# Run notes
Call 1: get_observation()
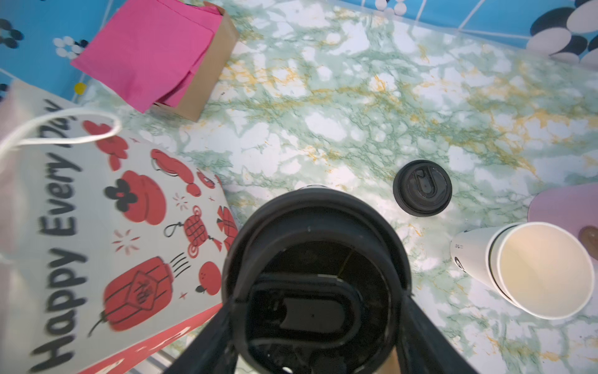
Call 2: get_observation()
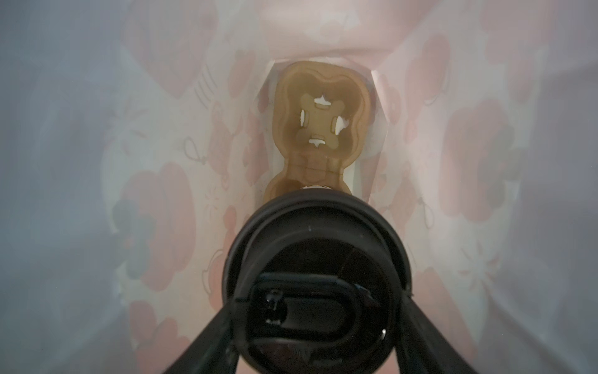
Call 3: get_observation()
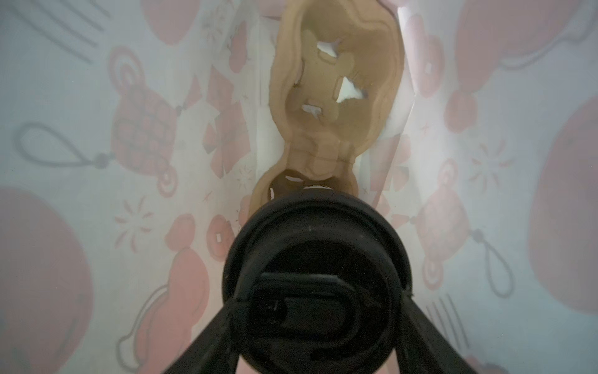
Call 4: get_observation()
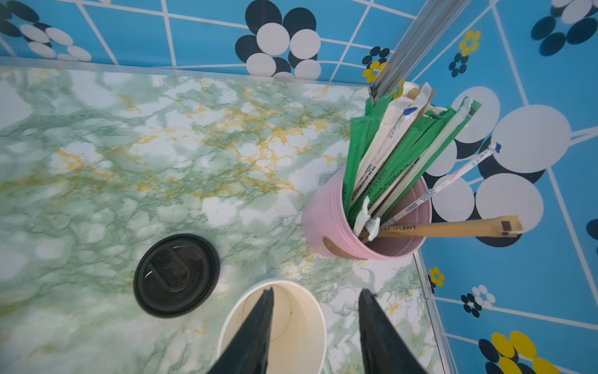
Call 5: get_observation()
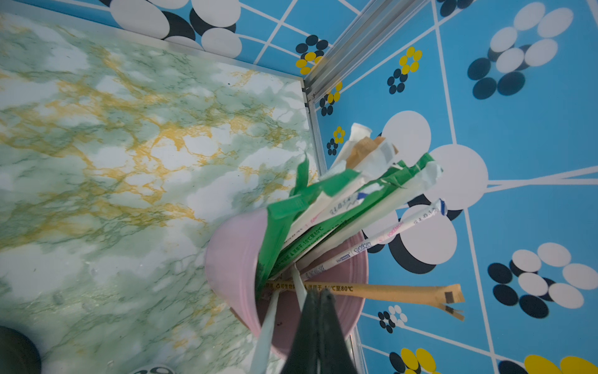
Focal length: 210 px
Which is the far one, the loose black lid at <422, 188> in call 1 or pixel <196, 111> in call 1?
pixel <196, 111> in call 1
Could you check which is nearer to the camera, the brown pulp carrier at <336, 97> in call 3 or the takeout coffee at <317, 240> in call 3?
the takeout coffee
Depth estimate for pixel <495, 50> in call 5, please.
220 mm
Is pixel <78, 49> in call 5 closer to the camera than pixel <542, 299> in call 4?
yes
